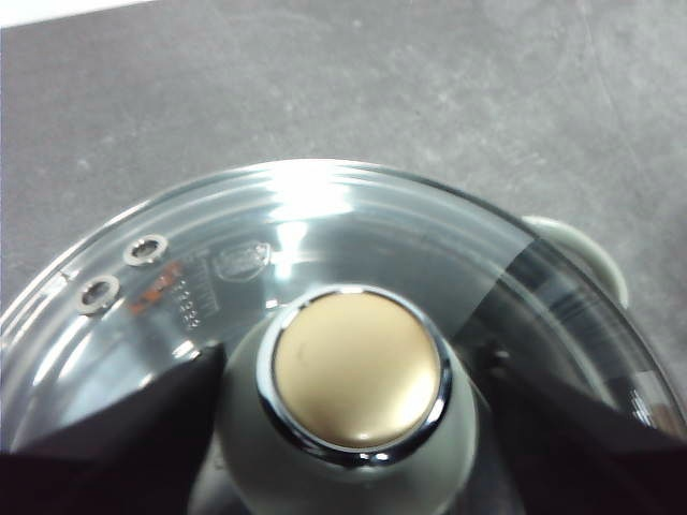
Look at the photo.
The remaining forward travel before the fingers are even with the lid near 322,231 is 3.6 in.
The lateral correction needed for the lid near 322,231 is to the left.
